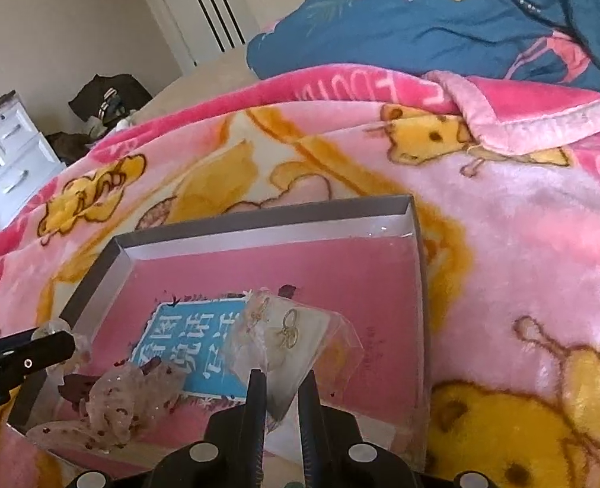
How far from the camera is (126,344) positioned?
28.3 centimetres

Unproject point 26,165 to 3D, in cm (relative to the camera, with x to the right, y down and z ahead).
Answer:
(-116.5, -38.5, 122.5)

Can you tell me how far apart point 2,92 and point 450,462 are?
2258 mm

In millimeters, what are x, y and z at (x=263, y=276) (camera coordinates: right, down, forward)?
(-30, 27, 298)

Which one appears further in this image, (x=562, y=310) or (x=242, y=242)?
(x=242, y=242)

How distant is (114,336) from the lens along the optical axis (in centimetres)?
29.6

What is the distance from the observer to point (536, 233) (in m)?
0.236

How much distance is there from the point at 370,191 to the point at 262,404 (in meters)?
0.278

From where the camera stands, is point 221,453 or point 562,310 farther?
point 562,310

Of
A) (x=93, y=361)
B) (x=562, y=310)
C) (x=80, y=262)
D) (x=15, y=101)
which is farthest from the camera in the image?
(x=15, y=101)

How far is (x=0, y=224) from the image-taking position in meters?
1.080

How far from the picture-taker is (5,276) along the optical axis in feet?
1.485

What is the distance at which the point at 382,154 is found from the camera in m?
0.378

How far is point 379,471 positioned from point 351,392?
0.142 metres

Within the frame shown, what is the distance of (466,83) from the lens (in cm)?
37.3

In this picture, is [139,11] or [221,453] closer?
[221,453]

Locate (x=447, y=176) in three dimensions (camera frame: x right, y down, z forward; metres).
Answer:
(0.138, -0.066, 0.319)

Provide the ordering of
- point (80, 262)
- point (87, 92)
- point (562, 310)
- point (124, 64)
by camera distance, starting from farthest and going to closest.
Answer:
point (124, 64)
point (87, 92)
point (80, 262)
point (562, 310)

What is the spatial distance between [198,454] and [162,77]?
3.364 meters

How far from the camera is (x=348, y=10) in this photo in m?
0.467

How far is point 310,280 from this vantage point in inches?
11.02

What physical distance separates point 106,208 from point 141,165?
0.107 m

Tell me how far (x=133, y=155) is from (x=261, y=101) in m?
0.244
